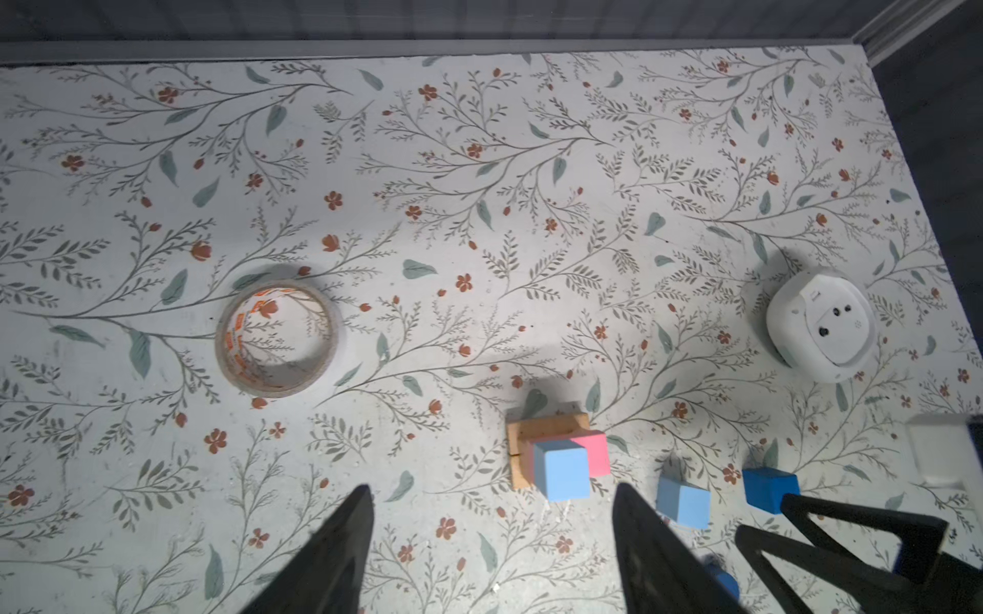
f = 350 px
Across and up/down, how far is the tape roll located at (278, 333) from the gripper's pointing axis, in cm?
18 cm left / 7 cm down.
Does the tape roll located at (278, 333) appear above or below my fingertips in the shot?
Above.
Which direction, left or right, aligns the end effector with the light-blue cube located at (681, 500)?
Right.
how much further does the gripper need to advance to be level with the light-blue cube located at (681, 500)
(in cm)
~13 cm.
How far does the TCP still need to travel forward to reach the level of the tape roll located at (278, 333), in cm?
~20 cm.
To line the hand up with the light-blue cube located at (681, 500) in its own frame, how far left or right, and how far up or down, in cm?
17 cm right / 18 cm down.
